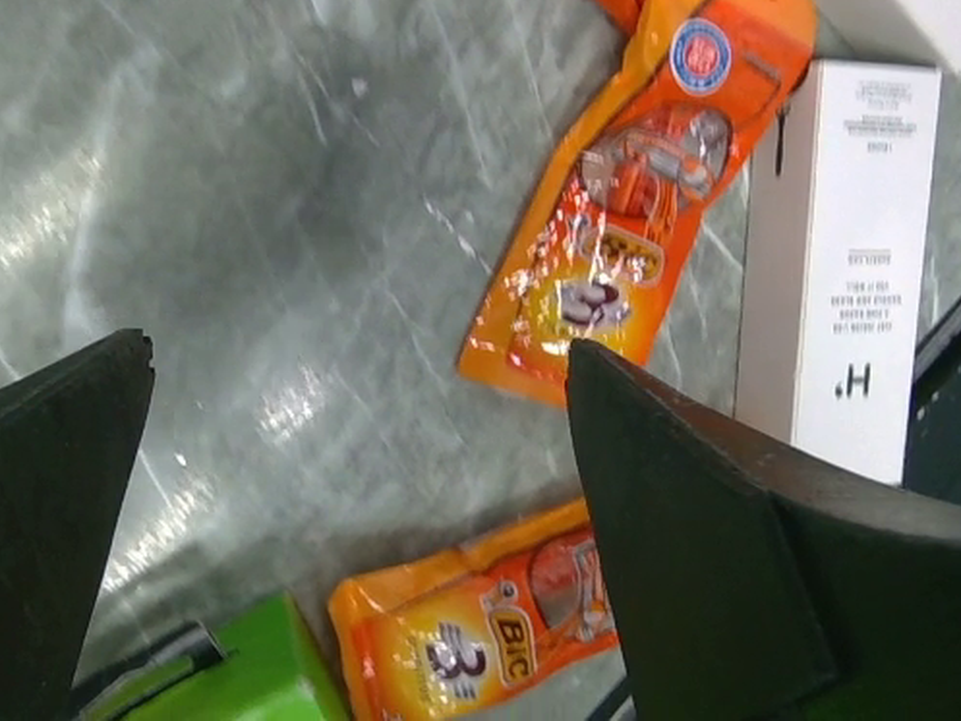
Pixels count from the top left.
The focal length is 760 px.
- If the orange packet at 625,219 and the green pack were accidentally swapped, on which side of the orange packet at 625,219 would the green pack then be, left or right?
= right
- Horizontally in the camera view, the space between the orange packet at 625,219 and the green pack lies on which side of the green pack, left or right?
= right
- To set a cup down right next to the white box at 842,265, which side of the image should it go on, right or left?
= right
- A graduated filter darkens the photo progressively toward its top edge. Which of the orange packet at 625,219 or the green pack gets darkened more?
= the orange packet
